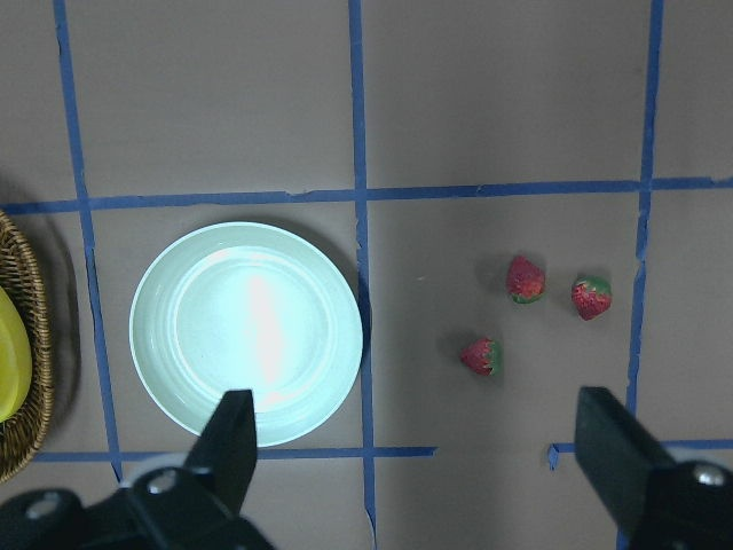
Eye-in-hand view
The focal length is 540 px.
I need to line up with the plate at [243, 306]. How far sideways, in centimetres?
13.3 cm to the left

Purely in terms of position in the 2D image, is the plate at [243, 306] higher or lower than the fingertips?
higher

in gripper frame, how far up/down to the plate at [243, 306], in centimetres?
5.3 cm down

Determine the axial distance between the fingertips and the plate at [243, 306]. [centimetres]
29.6 cm

